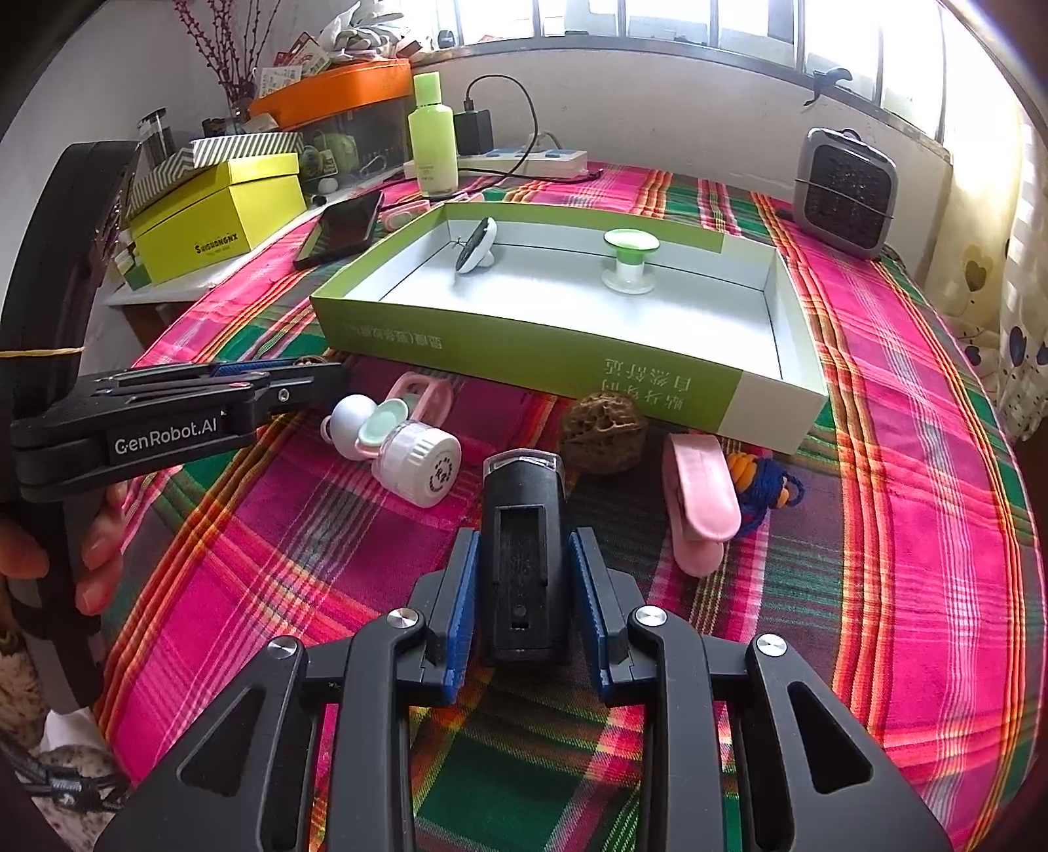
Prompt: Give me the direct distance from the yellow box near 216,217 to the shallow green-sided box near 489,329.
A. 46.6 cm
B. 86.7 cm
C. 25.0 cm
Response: A

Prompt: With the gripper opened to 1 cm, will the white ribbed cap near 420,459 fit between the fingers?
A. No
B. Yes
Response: A

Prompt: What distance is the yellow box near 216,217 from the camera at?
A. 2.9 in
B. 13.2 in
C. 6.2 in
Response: B

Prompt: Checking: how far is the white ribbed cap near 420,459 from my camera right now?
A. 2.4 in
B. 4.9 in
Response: B

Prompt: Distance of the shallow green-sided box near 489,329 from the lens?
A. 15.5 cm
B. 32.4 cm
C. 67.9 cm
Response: A

